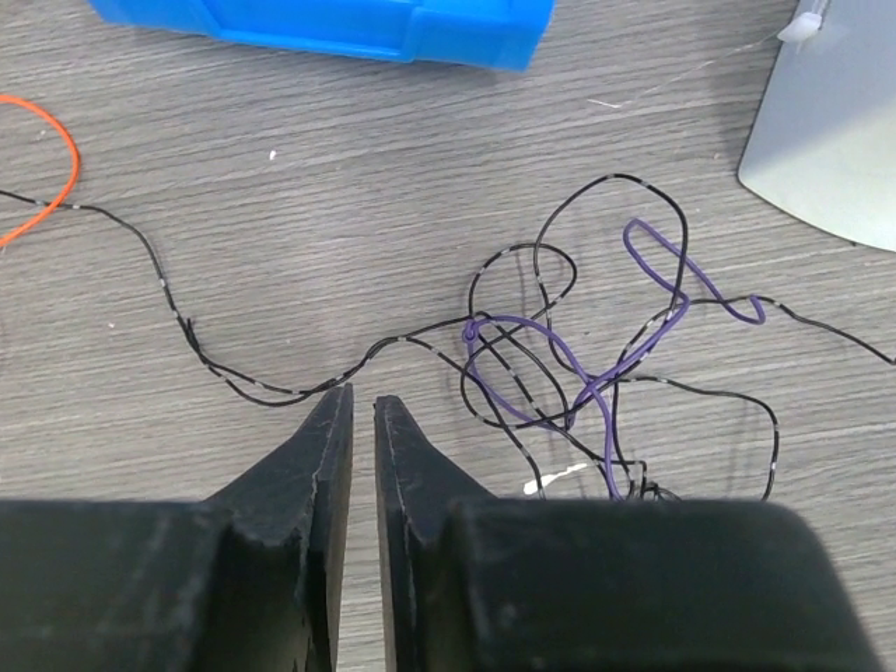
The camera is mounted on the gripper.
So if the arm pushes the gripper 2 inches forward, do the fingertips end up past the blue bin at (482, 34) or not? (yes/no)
no
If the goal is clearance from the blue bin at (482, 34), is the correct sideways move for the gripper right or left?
left
